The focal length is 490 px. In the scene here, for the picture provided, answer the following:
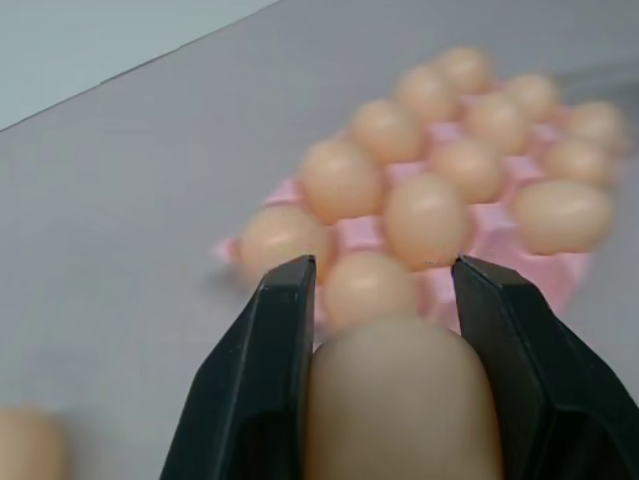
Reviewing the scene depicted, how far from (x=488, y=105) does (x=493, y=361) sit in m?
0.215

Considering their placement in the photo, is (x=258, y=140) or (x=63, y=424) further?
(x=258, y=140)

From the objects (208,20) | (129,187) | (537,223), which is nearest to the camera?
(537,223)

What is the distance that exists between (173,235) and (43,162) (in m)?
0.091

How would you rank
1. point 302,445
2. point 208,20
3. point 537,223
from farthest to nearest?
point 208,20
point 537,223
point 302,445

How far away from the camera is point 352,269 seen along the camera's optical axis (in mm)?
184

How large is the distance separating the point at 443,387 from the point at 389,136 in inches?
7.23

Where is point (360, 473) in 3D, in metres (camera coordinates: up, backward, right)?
(-0.034, -0.070, 0.006)

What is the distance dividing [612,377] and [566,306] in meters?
0.196

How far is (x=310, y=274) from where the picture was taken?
91mm

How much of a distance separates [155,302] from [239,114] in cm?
14.5

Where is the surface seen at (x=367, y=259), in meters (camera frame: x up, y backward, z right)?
(-0.007, -0.188, 0.019)

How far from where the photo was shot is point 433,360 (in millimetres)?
78

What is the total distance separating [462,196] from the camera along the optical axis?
22.5 centimetres

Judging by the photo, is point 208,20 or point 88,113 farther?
point 208,20

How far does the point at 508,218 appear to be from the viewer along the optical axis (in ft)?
0.731

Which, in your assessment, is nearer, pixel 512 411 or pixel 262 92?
pixel 512 411

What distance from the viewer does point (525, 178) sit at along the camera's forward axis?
0.801 feet

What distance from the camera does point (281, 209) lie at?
0.203 metres

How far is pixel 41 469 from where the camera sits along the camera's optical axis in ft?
0.481

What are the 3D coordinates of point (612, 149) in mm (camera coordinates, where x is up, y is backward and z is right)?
(52, -270, 167)

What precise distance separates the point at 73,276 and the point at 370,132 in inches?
6.05

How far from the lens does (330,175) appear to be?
0.218 m
